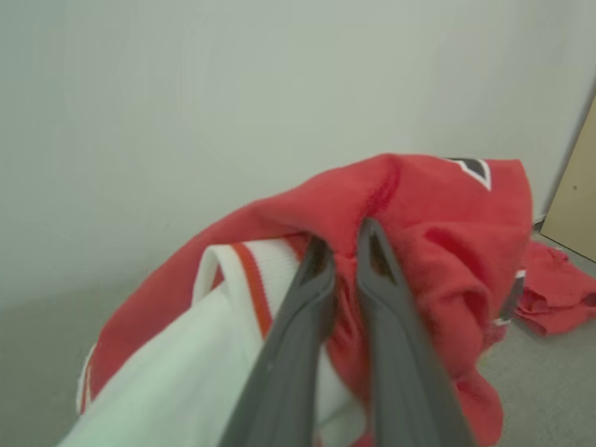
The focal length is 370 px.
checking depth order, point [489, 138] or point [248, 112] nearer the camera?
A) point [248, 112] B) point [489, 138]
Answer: A
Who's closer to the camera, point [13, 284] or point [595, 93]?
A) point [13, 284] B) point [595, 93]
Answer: A
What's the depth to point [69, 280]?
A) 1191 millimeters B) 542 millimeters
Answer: B
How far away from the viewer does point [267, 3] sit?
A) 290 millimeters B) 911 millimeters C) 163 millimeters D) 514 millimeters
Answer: D
